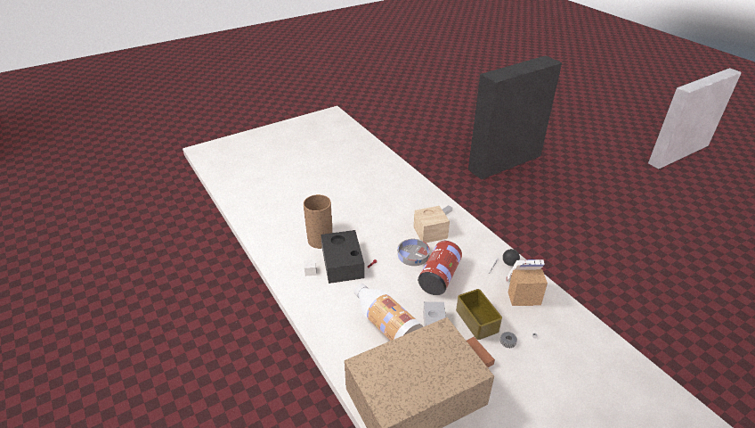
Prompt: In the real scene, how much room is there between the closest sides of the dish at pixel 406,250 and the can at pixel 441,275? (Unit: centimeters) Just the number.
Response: 1.3

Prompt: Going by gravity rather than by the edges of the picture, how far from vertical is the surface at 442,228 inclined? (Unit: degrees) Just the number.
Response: 0

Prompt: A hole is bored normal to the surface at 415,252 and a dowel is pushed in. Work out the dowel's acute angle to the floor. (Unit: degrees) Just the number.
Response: 90

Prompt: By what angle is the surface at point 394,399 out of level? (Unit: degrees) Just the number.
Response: 0

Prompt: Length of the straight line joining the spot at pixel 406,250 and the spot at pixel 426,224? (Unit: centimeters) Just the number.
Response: 7.9

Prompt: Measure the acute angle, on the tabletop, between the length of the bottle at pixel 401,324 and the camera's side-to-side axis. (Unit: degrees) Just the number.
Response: 51

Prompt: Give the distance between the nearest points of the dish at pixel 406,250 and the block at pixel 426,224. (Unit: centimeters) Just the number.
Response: 1.0

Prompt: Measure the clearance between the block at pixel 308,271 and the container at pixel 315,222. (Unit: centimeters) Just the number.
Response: 6.5

